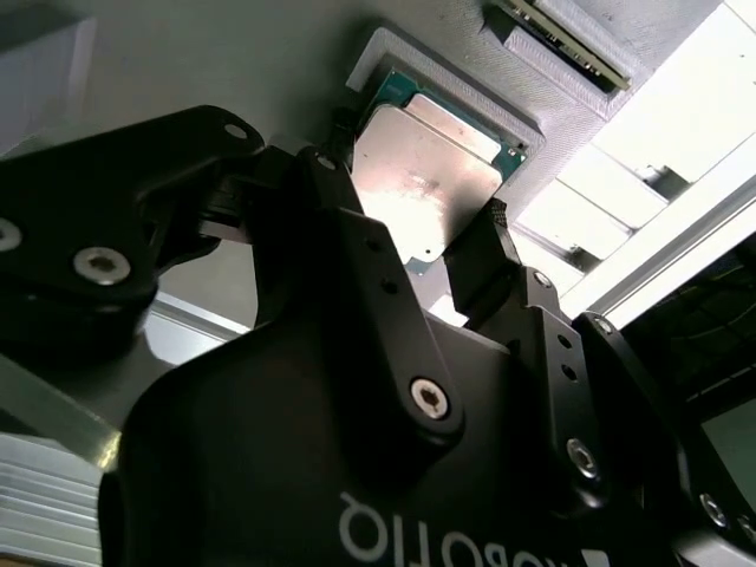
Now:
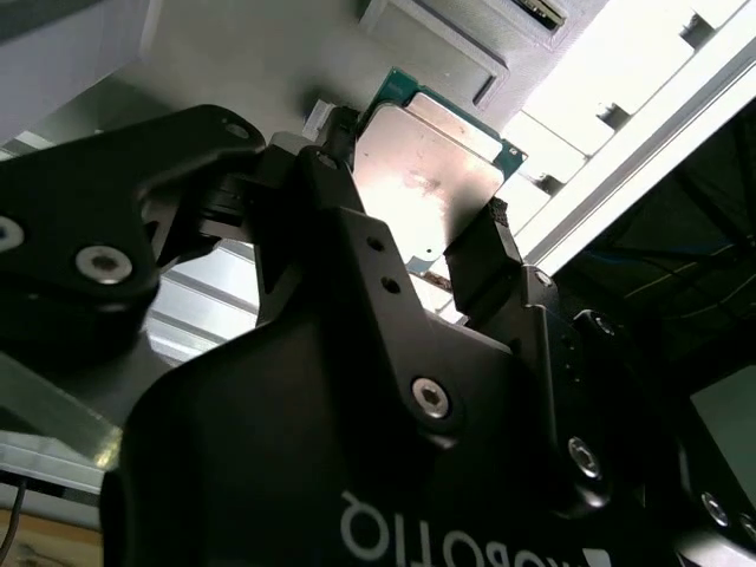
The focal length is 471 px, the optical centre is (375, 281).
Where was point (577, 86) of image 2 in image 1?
[624, 149]
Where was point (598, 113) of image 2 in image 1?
[645, 177]
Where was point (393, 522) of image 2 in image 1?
on the gripper
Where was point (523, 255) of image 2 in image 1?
hidden
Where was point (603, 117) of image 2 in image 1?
[651, 182]
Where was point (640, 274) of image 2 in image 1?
hidden
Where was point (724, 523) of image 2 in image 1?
on the gripper
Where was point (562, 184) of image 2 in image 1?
[599, 259]
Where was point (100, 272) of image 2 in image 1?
on the gripper
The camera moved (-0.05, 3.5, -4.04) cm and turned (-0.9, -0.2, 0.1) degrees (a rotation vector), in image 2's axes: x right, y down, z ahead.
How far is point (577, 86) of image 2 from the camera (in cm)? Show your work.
Match in image 1: (624, 149)
Lens distortion: small
Corrected for the turn = (624, 149) rotated by (0.9, 0.2, -0.1) degrees = (627, 140)
Parallax in y = 140 - 86 = 54 px
Pixels from centre = 140 - 281 = -141 px
Depth = (focal length · move down - pixels from centre · move ahead) / parallax = (471 · 3.5 - (-141) · (-4.04)) / 54 = (1648.5 - 569.64) / 54 = 1078.86 / 54 = 20.0 cm
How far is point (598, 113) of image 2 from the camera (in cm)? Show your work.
Match in image 1: (645, 177)
Lens distortion: small
Corrected for the turn = (645, 177) rotated by (0.9, 0.2, -0.1) degrees = (648, 169)
Parallax in y = 169 - 113 = 56 px
Pixels from centre = 169 - 281 = -112 px
Depth = (focal length · move down - pixels from centre · move ahead) / parallax = (471 · 3.5 - (-112) · (-4.04)) / 56 = (1648.5 - 452.48) / 56 = 1196.02 / 56 = 21.4 cm
